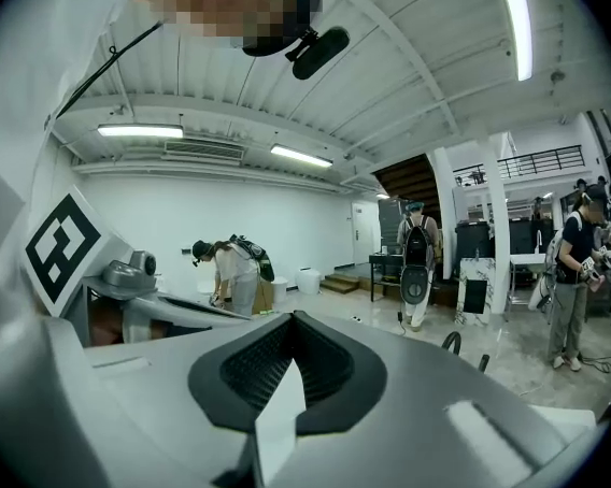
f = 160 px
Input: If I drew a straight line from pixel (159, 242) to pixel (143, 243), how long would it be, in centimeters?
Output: 31.3
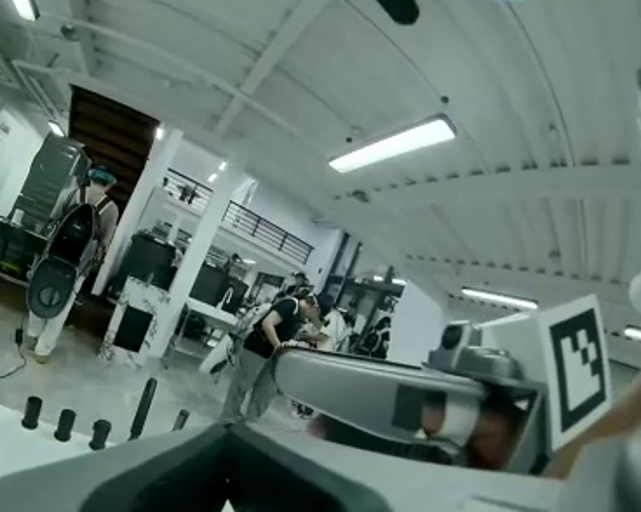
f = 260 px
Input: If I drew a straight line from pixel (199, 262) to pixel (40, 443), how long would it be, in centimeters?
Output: 261.8
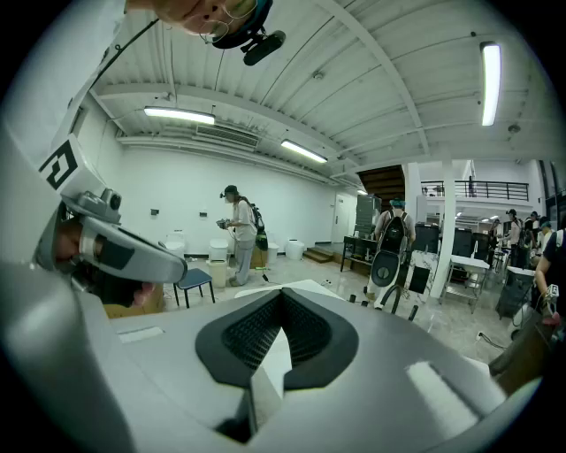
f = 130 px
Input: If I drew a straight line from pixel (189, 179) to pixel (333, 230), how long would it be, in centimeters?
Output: 503.6
